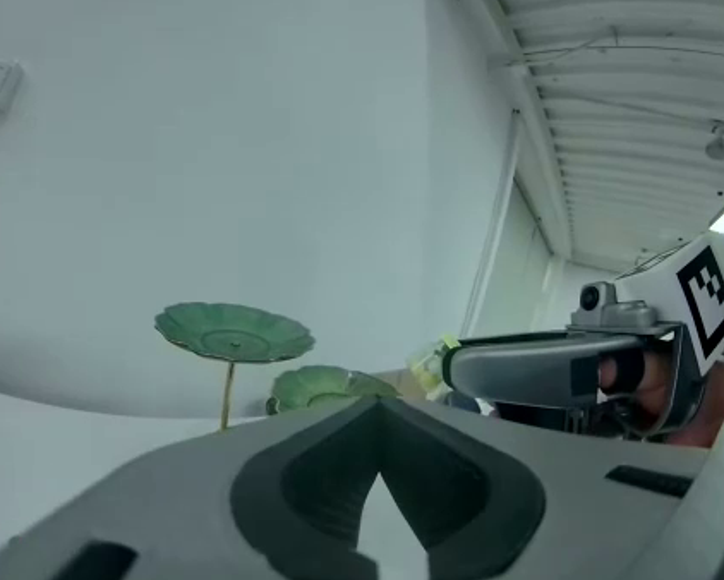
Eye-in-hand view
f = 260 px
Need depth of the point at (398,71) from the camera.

about 27.4 in

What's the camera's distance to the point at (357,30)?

about 21.8 in

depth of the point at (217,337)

about 10.8 in

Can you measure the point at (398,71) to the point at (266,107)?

about 20.1 in

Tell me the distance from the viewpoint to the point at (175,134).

about 15.8 in

